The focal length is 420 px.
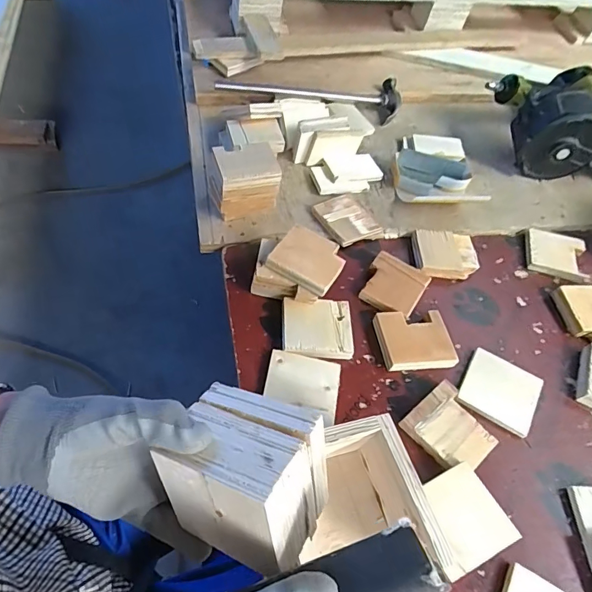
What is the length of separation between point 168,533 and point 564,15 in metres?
1.375

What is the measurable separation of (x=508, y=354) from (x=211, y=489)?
50.4 centimetres

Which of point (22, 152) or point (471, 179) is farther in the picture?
point (22, 152)

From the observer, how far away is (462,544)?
44.6 centimetres

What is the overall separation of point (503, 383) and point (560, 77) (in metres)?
0.659

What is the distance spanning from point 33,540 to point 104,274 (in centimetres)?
108.9

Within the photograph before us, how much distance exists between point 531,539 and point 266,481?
396 mm

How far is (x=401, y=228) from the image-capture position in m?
0.729

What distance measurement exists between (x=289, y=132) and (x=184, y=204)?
0.756 metres

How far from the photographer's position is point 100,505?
276 mm

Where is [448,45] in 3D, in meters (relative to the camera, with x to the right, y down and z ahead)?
(0.311, -0.522, 1.010)

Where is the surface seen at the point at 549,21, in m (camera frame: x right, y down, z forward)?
(0.587, -0.641, 1.174)

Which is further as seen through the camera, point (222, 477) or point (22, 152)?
point (22, 152)

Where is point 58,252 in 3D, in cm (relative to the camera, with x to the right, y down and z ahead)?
(-75.8, -13.8, 127.0)

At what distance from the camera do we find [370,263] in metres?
0.659

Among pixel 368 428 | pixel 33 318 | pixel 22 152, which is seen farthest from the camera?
pixel 22 152

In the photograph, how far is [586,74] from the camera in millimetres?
896

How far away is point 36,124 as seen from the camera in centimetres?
136.9

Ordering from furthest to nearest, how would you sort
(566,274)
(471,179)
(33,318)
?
(33,318) > (471,179) > (566,274)

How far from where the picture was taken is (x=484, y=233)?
0.763 meters

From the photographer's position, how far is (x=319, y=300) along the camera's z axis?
1.929ft

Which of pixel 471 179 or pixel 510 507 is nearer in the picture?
pixel 510 507

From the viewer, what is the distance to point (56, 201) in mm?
1352
